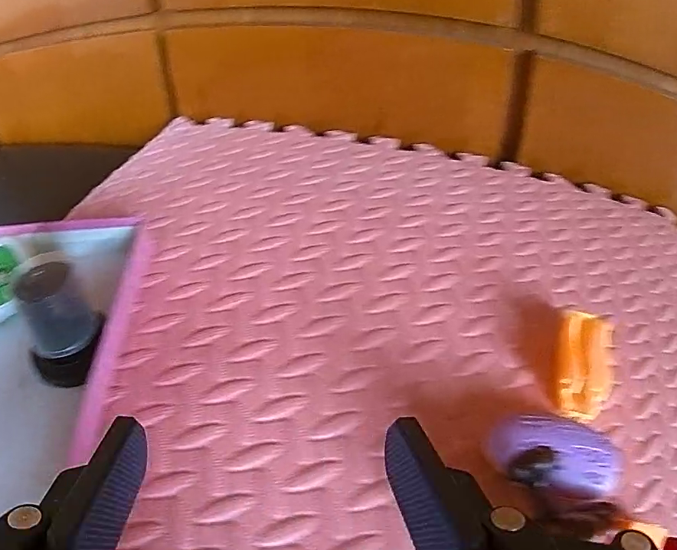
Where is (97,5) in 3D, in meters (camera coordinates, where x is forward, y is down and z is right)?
(0.436, -0.324, -0.268)

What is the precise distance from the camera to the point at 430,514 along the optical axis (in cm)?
8.3

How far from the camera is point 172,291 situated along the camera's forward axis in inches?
11.87

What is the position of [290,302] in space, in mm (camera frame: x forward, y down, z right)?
(300, 17, -31)

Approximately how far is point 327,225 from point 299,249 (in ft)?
0.115

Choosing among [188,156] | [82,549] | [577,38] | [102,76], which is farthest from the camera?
[102,76]

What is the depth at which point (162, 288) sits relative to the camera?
304mm

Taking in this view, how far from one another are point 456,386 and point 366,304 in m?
0.079

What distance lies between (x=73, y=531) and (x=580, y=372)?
259 millimetres

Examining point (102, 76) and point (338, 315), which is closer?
point (338, 315)

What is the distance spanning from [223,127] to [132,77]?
14.4 centimetres

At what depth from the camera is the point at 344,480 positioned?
214 mm

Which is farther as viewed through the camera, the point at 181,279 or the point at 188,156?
the point at 188,156

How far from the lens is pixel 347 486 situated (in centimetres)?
21.1

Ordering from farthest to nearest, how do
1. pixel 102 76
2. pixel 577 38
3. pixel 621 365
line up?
pixel 102 76 > pixel 577 38 > pixel 621 365

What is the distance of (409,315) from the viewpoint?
296 mm

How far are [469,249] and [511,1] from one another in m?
0.231

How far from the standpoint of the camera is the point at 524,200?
0.403m

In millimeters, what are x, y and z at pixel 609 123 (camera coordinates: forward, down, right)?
(393, -148, 272)

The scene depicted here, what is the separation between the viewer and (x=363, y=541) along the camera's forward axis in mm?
190

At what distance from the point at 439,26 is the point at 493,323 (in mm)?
275

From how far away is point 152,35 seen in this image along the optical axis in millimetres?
453

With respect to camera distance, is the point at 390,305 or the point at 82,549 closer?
the point at 82,549
